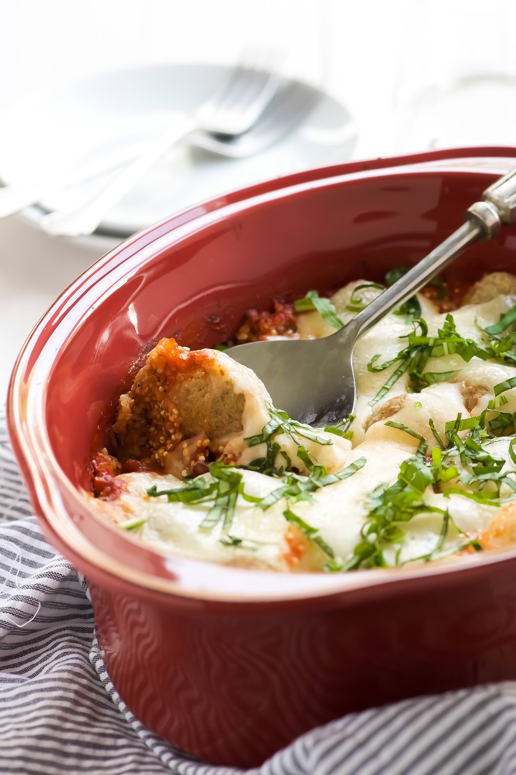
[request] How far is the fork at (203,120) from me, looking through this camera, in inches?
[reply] 27.7 in
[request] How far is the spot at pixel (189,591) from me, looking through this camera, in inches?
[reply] 14.8 in
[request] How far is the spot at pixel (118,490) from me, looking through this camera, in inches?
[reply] 18.0 in
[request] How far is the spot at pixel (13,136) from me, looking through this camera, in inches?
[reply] 27.4 in
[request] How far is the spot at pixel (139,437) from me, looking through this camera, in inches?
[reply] 19.2 in
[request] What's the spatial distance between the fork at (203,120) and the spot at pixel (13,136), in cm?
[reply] 10.2 cm
